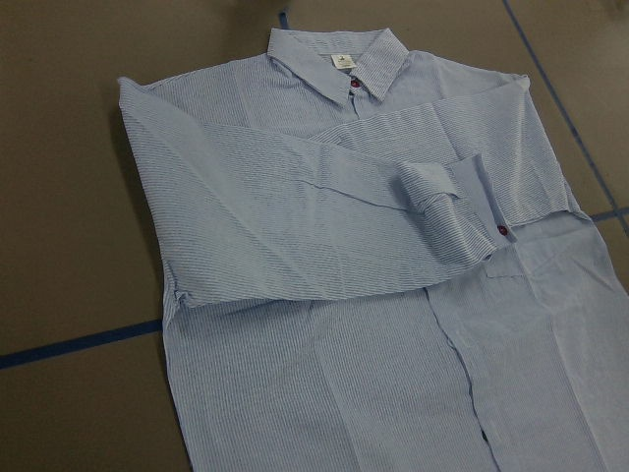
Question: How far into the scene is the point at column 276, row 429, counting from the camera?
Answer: Looking through the camera, the point at column 276, row 429 is about 38.3cm away.

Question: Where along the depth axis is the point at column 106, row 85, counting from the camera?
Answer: Along the camera's viewing axis, the point at column 106, row 85 is 45.4cm out.

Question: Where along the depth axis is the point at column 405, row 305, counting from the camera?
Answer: Relative to the camera, the point at column 405, row 305 sits at a depth of 46.4cm.

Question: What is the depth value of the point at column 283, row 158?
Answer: The point at column 283, row 158 appears at a camera distance of 48.0cm.

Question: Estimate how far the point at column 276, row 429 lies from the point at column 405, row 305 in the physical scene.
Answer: Measured point to point, the point at column 405, row 305 and the point at column 276, row 429 are 17.4cm apart.

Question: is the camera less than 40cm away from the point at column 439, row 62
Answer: No

